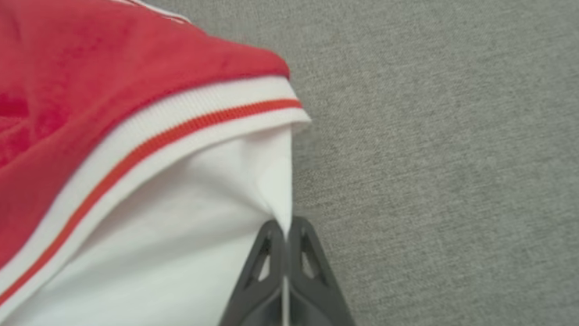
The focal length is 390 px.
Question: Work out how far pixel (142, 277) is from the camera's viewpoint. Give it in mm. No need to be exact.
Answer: approx. 116 mm

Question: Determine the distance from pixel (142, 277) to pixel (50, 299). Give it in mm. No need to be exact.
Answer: approx. 34 mm

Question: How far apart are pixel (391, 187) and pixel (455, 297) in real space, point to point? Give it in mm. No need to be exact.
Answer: approx. 43 mm

